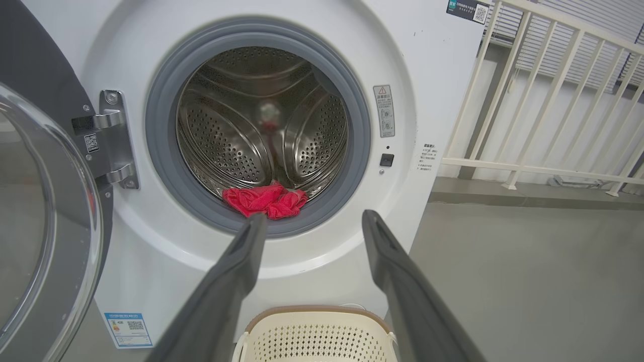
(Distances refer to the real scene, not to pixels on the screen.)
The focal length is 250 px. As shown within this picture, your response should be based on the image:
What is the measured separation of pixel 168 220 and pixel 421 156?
437mm

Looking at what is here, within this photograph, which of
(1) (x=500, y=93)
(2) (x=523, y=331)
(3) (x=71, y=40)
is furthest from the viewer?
(1) (x=500, y=93)

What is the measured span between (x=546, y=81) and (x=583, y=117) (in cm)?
43.2

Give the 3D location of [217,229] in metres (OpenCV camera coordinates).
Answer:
(-0.185, 0.061, 0.427)

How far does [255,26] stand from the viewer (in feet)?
1.009

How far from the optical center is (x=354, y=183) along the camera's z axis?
0.432 metres

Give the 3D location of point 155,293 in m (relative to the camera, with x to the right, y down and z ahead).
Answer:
(-0.308, 0.183, 0.441)

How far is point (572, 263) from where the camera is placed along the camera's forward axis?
1047 millimetres

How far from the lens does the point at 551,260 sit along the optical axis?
3.460 ft

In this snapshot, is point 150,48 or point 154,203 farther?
point 154,203

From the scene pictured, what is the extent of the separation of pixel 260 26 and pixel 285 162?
1.531 feet

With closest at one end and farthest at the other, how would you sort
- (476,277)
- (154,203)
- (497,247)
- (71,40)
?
(71,40) < (154,203) < (476,277) < (497,247)

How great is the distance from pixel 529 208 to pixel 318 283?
5.581 ft

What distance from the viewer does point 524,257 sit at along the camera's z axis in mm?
1058

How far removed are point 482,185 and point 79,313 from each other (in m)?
1.969

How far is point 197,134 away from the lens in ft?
2.291

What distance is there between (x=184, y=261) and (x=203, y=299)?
1.401 ft

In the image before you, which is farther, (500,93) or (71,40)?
(500,93)

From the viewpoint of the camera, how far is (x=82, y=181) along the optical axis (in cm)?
19.7

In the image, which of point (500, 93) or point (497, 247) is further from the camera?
point (500, 93)

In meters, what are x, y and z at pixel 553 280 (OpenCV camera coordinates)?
(0.907, 0.340, 0.933)

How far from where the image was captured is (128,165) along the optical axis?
0.345 m

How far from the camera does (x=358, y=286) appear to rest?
20.75 inches
